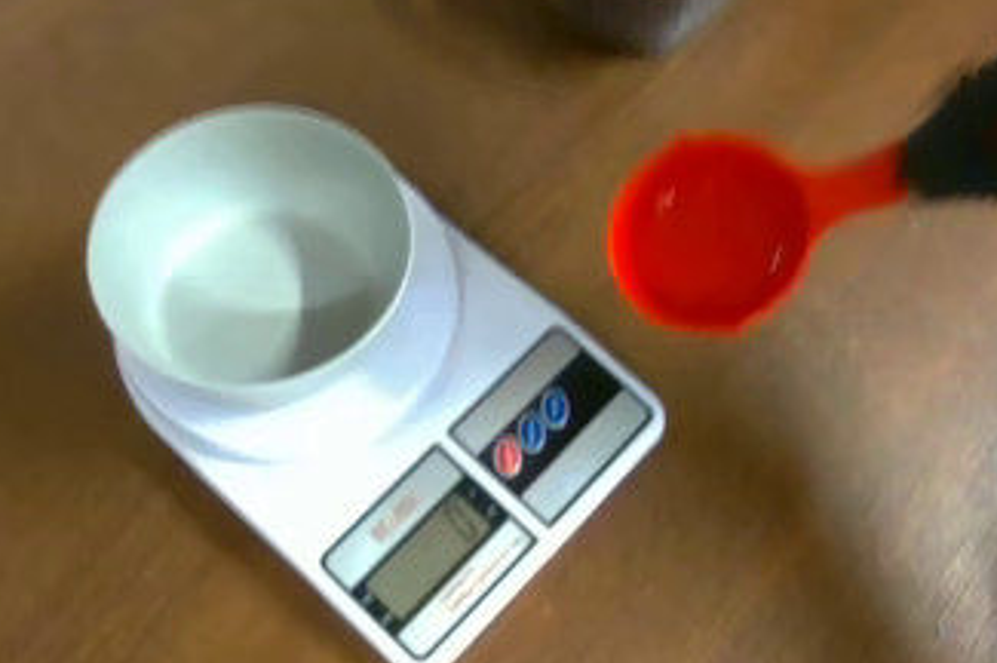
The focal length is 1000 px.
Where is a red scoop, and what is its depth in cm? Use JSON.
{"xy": [725, 216], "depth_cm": 29.4}
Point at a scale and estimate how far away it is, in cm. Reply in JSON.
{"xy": [418, 480], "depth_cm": 39.3}
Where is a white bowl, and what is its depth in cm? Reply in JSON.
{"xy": [256, 225], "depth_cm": 41.4}
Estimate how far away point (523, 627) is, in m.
0.39
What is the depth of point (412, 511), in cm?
38.9
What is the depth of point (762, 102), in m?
0.48
